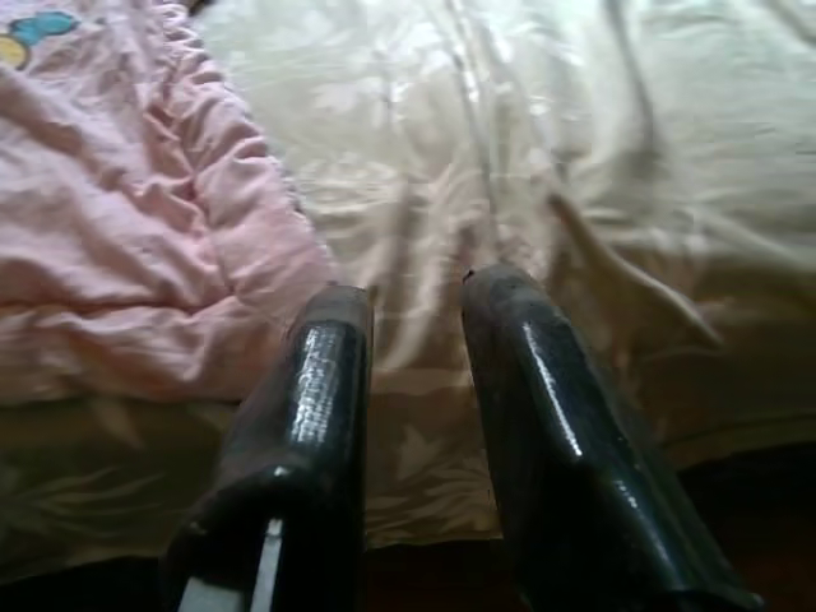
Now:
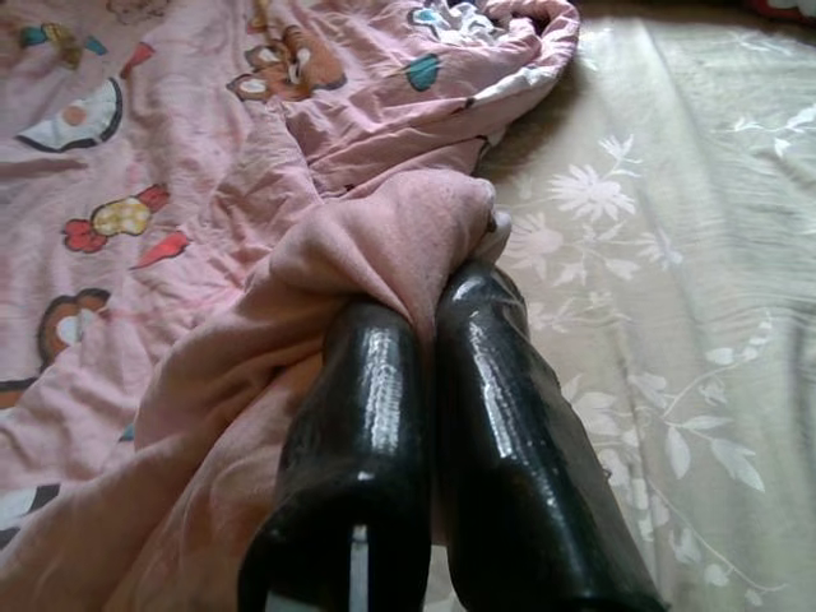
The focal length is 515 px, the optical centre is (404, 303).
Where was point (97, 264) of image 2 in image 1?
out of view
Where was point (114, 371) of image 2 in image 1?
out of view
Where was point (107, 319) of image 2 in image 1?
out of view
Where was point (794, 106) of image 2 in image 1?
out of view
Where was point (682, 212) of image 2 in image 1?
out of view
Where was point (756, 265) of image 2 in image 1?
out of view
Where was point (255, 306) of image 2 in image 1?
on the gripper
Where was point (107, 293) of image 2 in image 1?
out of view
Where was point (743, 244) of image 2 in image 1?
out of view
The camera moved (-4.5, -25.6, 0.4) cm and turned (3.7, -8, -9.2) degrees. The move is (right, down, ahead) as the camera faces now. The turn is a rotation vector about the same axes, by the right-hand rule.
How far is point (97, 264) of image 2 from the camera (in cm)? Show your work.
In image 1: out of view, so can't triangulate
Estimated depth ≈ 49.9 cm
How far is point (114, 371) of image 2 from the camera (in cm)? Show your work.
In image 1: out of view, so can't triangulate
Estimated depth ≈ 39.0 cm
